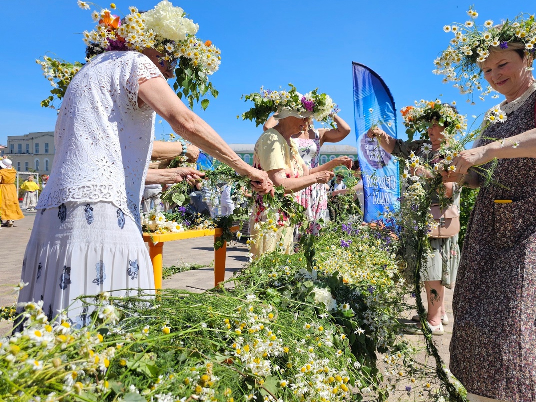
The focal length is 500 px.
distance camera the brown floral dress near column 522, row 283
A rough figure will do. approximately 1.8 metres
